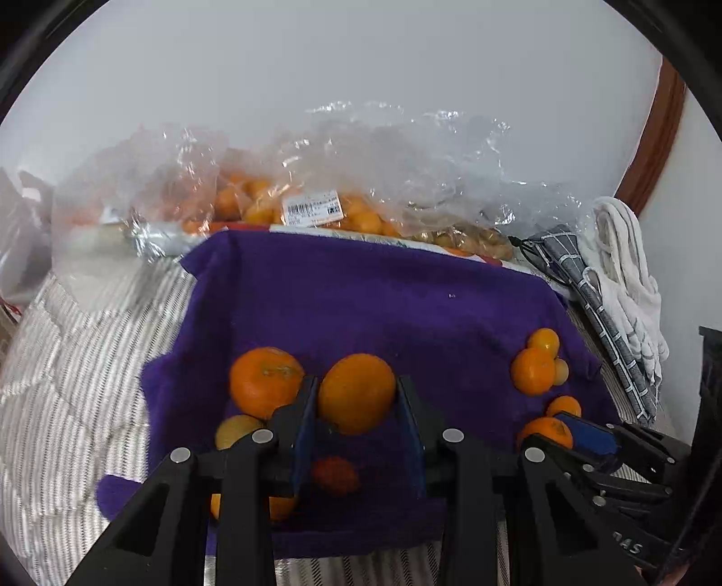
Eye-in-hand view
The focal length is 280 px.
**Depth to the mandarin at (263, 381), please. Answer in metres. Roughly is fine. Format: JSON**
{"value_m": 0.13}

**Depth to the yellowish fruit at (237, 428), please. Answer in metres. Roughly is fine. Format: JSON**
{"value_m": 0.11}

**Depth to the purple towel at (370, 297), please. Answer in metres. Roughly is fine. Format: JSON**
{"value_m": 0.22}

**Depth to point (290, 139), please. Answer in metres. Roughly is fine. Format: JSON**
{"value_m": 0.26}

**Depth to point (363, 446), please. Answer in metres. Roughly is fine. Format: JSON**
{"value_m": 0.14}

